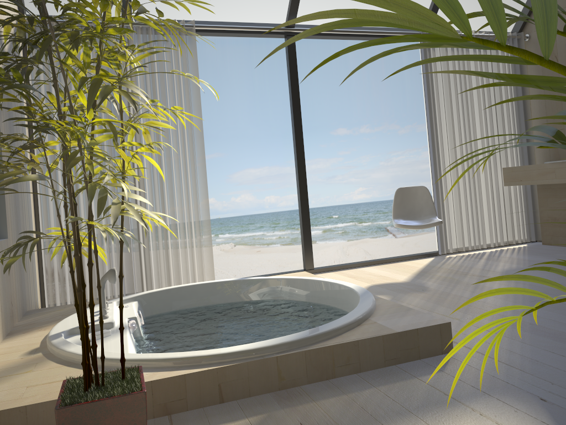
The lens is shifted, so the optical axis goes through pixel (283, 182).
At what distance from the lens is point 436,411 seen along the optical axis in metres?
1.51

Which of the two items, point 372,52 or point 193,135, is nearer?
point 193,135

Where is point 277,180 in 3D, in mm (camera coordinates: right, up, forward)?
(-157, 73, 14671)

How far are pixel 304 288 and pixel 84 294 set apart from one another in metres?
2.01

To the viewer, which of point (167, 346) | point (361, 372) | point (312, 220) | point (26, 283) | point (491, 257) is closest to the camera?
point (361, 372)

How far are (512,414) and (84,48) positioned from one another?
1.52 meters

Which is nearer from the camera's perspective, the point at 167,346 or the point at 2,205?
the point at 167,346

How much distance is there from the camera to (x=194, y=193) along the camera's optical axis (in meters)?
3.78

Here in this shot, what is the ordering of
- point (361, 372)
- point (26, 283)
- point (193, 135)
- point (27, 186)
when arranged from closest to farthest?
point (361, 372), point (26, 283), point (27, 186), point (193, 135)

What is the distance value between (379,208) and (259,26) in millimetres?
11410

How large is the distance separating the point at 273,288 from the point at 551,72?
347cm

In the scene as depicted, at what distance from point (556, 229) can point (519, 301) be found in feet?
7.39

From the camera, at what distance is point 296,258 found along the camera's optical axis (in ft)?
48.1

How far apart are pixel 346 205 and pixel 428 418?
1347 centimetres

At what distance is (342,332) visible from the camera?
1.97 m

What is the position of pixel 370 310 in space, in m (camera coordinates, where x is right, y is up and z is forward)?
(0.40, -0.57, 2.22)

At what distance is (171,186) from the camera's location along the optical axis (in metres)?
3.71

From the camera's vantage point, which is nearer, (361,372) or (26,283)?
(361,372)

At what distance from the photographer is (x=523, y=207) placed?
480 centimetres

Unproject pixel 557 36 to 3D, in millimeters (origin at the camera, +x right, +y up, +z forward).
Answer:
(2569, 1368, 4580)

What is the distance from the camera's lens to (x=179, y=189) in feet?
12.3

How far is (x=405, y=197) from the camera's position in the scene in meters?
4.18

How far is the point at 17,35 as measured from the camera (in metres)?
1.27
